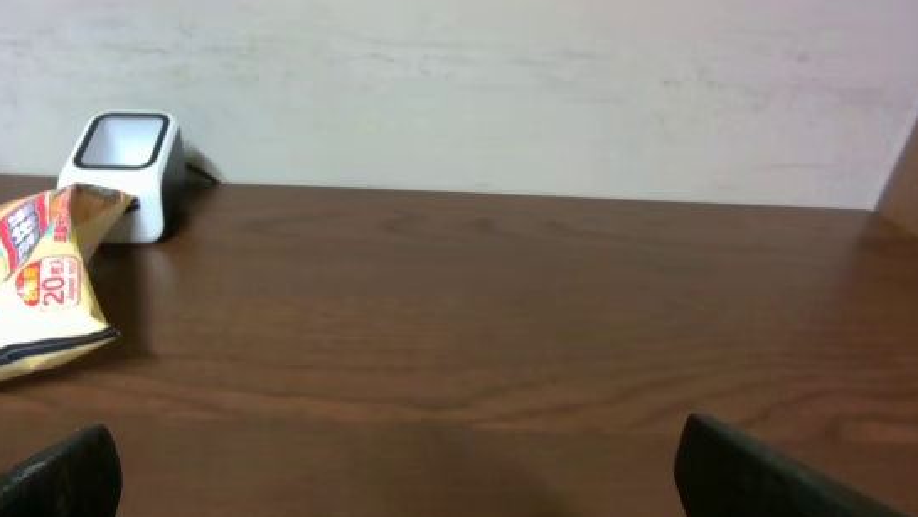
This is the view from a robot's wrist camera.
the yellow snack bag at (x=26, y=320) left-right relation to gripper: Left
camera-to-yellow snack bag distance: 12.0 in
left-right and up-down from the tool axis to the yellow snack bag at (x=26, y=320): 8.1 in to the left, then 3.1 in down
